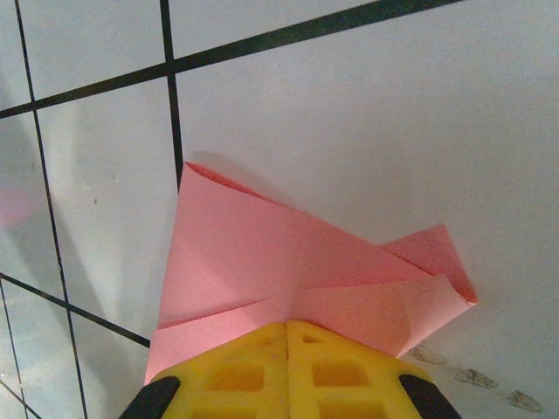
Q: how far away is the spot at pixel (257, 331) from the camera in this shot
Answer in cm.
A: 8.3 cm.
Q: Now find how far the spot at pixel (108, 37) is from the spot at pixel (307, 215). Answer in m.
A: 0.096 m.
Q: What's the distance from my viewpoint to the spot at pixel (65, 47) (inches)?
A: 5.3 in.
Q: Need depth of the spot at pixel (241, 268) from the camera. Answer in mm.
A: 100 mm.
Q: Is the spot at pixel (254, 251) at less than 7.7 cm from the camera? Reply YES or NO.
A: NO.
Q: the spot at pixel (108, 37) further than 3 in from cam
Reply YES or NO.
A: YES.
